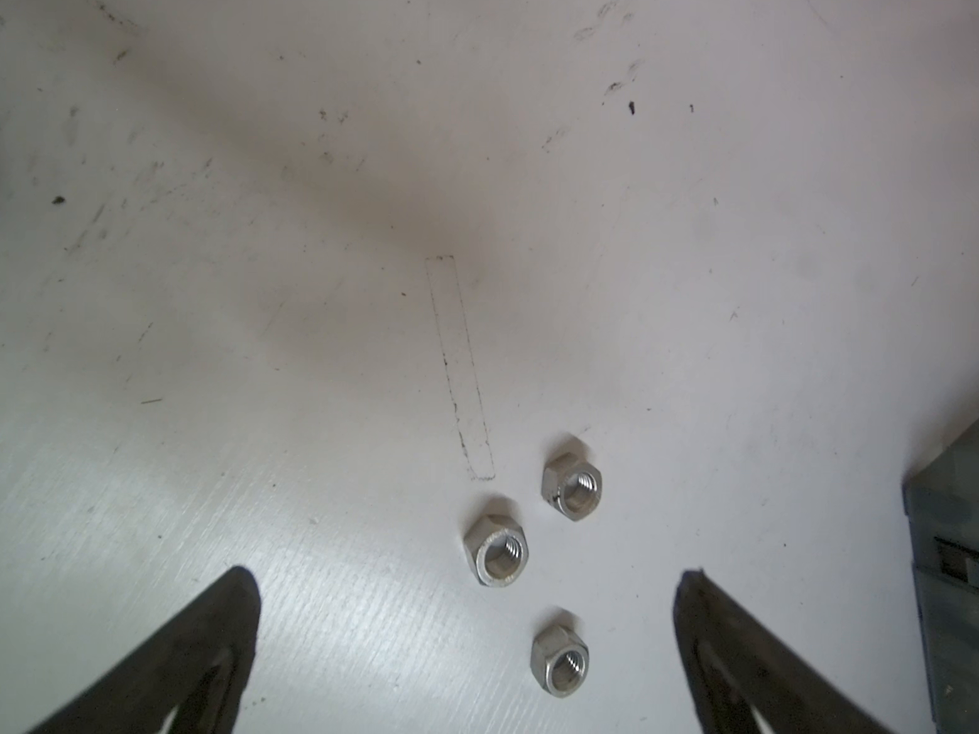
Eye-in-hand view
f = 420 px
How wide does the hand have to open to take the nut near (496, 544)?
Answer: Around 2.5 centimeters.
